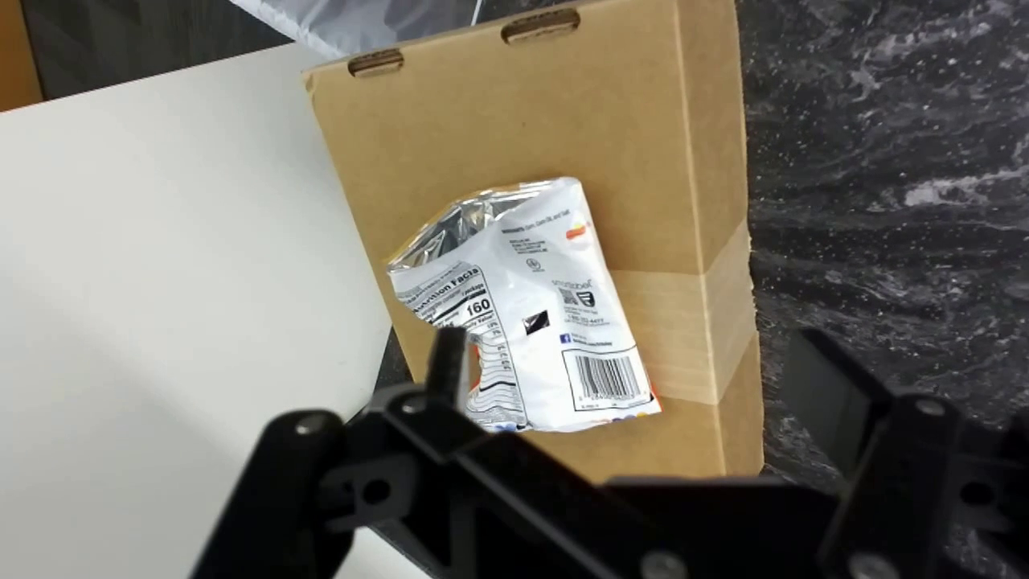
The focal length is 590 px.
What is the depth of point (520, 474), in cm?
8.8
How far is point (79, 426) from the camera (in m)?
0.518
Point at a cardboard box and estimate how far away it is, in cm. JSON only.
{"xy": [588, 91], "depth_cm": 25.2}
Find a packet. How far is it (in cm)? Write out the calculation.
Location: (498, 272)
Opposite edges: (472, 195), (556, 430)
Size in the image = √((556 - 472)² + (430 - 195)²) = 250 px
Physical size ≈ 13.6 cm
Depth = focal length · physical size / size in the image = 590 · 13.6 / 250 = 32.1 cm
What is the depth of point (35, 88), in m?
2.520
